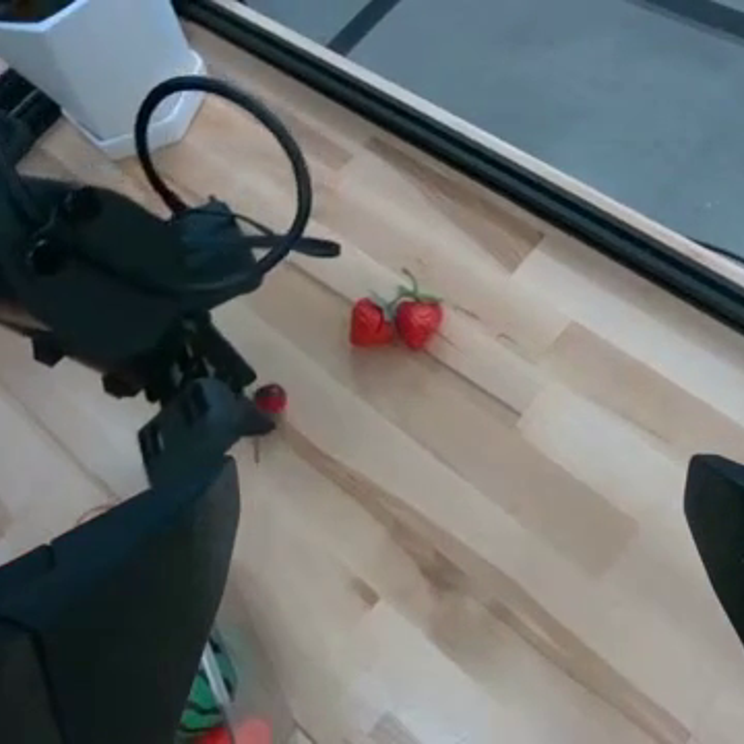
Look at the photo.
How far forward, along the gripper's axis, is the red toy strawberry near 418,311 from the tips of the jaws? about 34.1 centimetres
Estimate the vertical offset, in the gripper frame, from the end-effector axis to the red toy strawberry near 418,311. 6.6 centimetres down
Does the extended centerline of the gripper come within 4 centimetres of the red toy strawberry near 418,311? no
